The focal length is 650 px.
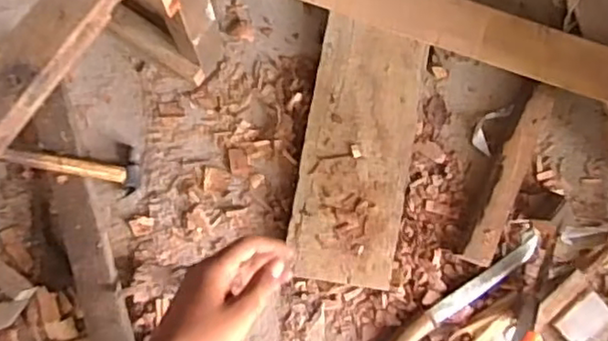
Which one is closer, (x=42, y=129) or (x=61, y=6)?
(x=61, y=6)

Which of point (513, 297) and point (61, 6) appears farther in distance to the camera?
point (513, 297)

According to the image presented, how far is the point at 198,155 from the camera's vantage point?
114.5 cm

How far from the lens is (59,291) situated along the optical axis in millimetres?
1100

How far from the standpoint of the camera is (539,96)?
114.0cm

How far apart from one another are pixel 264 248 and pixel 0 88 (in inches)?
16.19

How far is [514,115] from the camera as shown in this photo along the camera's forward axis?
3.736 feet

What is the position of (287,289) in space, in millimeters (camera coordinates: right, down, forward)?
(-27, 205, 1118)

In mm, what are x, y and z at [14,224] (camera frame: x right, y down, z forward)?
(-475, 91, 1135)

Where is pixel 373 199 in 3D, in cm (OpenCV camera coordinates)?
(12.0, 5.0, 110.1)

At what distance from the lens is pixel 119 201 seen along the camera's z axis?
3.684 ft

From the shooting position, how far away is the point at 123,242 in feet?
3.677

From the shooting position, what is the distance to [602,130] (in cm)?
116.9

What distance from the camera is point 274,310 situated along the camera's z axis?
1.114 meters

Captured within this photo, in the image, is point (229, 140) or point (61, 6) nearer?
point (61, 6)

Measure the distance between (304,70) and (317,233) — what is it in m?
0.291

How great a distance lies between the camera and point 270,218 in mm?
1132

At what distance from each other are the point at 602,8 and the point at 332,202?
637 mm

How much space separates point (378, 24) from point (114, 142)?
499 millimetres

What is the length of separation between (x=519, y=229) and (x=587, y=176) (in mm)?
175

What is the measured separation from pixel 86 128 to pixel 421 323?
2.170ft
